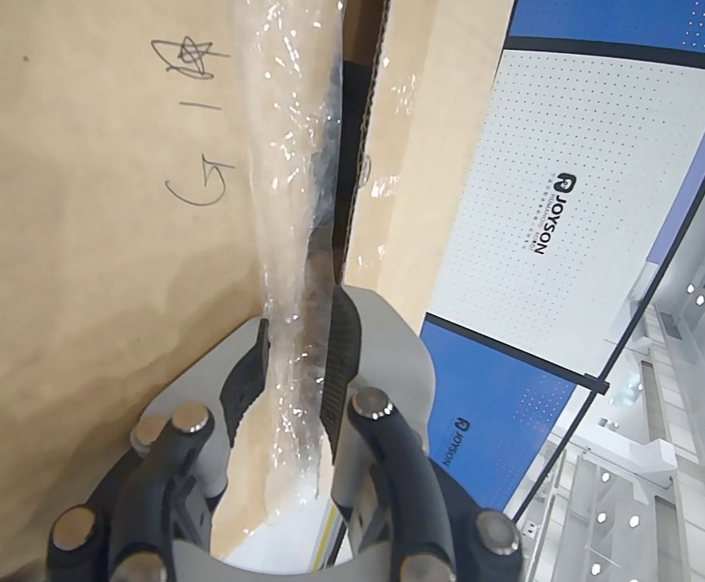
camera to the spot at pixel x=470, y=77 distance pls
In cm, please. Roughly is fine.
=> ~17 cm
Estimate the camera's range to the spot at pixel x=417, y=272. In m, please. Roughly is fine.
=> ~0.21 m
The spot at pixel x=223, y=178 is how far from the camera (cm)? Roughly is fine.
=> ~9 cm
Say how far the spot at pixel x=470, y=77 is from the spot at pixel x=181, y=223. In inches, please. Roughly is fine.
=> ~6 in
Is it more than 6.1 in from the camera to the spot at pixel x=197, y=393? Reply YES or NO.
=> NO
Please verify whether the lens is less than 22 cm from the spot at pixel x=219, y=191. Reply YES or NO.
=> YES
